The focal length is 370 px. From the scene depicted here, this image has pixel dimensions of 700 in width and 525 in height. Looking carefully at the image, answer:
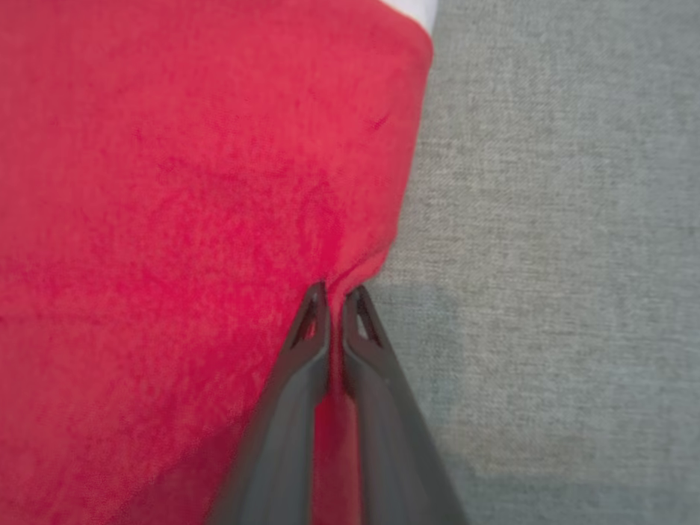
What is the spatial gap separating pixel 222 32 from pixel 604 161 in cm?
12.8

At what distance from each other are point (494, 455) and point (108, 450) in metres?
0.111

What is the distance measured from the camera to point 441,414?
0.104 m

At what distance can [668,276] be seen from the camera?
0.110 meters

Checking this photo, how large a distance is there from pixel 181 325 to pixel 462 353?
0.270 feet

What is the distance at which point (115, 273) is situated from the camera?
109 millimetres

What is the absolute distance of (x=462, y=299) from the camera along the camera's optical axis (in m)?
0.108

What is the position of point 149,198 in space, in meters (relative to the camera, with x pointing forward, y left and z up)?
(0.112, 0.064, 0.020)

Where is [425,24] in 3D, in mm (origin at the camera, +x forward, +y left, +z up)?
(118, -24, 76)

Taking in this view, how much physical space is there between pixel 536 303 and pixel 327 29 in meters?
0.107

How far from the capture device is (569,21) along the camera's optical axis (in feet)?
0.400

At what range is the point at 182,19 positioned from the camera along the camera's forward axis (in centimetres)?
12.0

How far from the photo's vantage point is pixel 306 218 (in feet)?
0.361

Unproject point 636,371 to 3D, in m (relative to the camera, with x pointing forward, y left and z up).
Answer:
(0.107, -0.080, -0.031)

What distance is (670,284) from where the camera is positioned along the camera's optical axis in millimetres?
110

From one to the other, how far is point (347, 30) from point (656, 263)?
117 mm

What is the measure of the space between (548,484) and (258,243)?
10.6 centimetres

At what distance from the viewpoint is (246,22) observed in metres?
0.120
